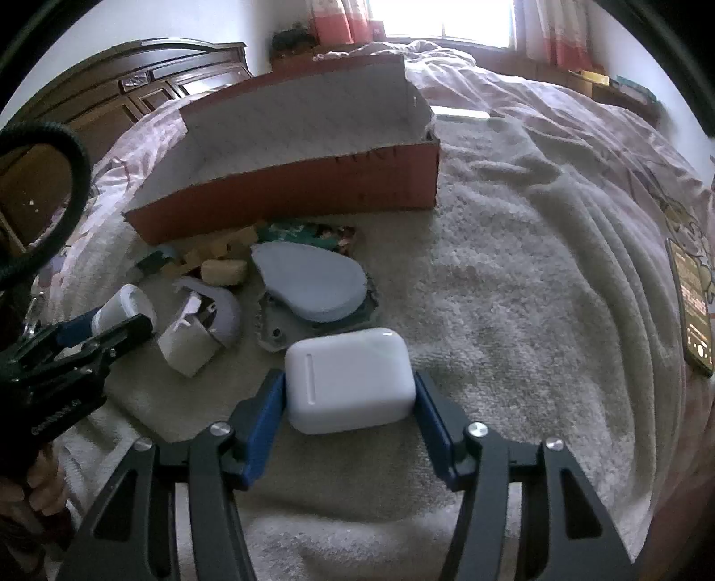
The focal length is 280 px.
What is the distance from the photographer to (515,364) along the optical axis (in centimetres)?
11.5

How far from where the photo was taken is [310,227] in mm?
172

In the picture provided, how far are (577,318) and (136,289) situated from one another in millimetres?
286

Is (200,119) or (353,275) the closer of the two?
(353,275)

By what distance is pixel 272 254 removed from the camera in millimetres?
155

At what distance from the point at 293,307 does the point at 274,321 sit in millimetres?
23

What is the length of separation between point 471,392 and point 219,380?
0.131m

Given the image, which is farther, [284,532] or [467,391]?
[467,391]

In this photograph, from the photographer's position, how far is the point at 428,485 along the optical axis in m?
0.095

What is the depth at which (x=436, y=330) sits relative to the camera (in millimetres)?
133

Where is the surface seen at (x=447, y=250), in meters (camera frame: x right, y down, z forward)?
(0.062, -0.034, 0.157)

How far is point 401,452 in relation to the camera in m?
0.105

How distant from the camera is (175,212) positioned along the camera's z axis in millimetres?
184

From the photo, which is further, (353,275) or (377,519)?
(353,275)

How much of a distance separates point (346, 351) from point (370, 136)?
0.239 meters

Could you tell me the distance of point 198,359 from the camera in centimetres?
13.3

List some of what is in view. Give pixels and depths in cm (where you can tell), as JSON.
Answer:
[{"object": "white case", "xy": [347, 385], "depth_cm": 10.4}, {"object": "phone", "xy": [693, 309]}, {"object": "cream towel", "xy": [514, 313], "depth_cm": 12.9}]

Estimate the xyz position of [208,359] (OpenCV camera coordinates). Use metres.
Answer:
(-0.078, 0.031, 0.139)
